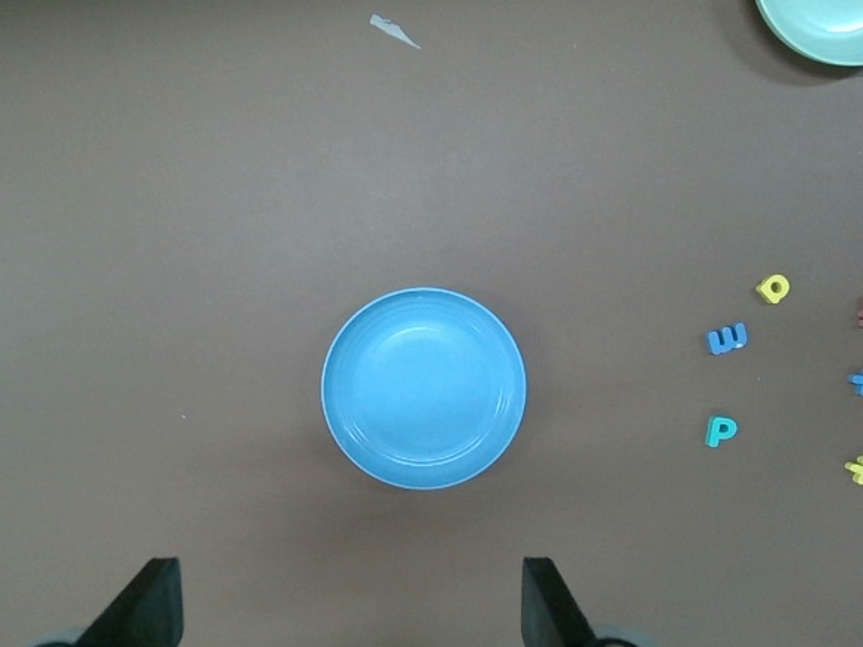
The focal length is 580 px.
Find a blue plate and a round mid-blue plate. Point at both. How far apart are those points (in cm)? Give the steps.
Blue plate: pixel (818, 20), depth ≈ 53.1 cm
Round mid-blue plate: pixel (423, 374), depth ≈ 57.5 cm
Difference in the image plane ≈ 48.9 cm
Depth difference = 57.5 - 53.1 = 4.4 cm
Distance = √(difference in the image plane² + depth difference²) = √(48.9² + 4.4²) = 49.1 cm
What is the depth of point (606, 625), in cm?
60.6
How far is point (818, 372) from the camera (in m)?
0.576
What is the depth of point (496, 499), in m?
0.593
